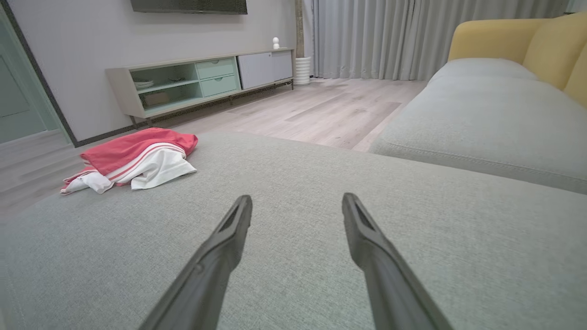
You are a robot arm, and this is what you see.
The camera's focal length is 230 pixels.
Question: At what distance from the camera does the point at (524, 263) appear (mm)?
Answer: 181

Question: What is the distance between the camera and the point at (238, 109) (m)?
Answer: 2.29

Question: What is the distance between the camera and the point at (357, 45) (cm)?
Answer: 332

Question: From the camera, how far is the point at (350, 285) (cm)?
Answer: 18

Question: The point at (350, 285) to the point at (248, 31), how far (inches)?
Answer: 123

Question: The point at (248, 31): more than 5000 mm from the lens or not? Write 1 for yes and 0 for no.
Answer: 0

